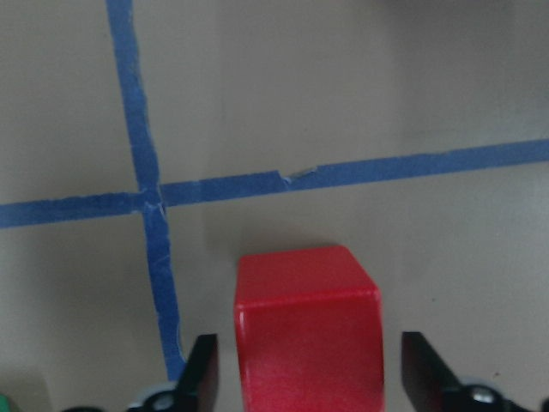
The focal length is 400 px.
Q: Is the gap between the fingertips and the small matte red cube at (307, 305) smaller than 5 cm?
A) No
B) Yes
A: B
